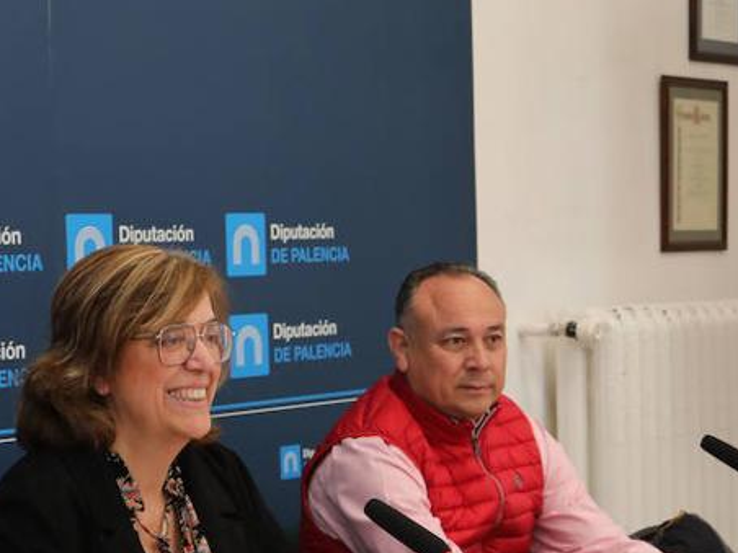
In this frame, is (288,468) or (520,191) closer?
(288,468)

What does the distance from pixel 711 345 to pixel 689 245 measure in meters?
0.34

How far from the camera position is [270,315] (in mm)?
4002

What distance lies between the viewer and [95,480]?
2.63 meters

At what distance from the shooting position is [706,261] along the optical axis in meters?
5.83

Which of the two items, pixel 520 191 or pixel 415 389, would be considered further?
pixel 520 191

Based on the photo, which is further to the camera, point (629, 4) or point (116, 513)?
point (629, 4)

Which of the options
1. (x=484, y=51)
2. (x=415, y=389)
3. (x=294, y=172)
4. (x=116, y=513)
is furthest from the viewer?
(x=484, y=51)

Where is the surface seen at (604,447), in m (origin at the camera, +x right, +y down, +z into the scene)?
(0.62, 0.45, 5.07)

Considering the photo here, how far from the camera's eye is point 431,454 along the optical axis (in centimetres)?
343

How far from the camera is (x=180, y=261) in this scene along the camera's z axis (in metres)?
2.75

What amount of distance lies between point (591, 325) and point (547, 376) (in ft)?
0.63

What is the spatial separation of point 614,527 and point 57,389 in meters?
1.33

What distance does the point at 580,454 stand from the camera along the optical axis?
16.8 ft

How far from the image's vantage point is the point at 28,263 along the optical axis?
3.46m

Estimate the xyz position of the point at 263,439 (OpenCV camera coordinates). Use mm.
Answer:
(-218, 338, 3979)

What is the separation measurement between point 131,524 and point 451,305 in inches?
36.8

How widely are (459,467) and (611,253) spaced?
81.0 inches

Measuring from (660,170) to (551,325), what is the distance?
29.6 inches

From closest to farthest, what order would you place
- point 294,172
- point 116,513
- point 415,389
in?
point 116,513 < point 415,389 < point 294,172

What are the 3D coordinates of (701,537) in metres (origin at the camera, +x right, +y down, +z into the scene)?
(0.69, 0.54, 3.94)

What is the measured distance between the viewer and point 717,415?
5.59 m

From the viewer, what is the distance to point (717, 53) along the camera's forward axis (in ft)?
19.1
